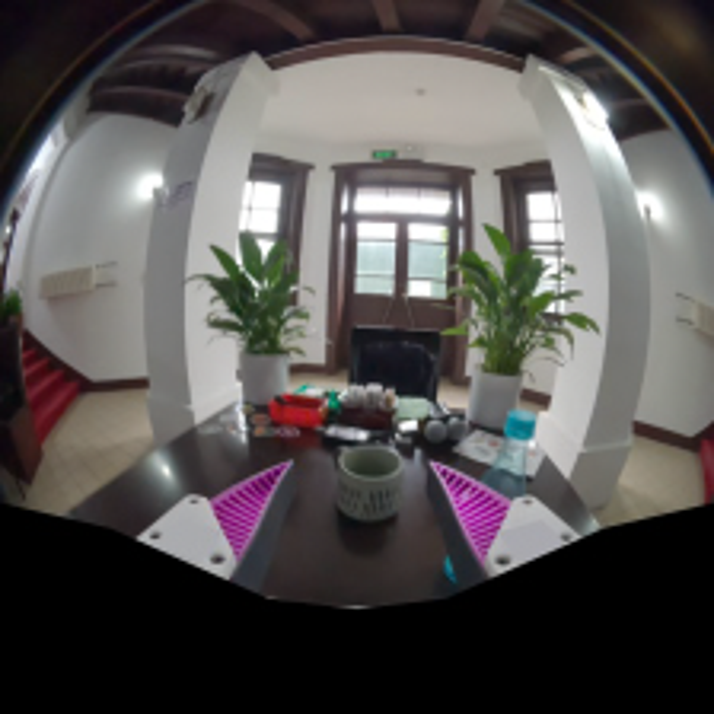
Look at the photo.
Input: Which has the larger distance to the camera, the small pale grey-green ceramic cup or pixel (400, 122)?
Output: Pixel (400, 122).
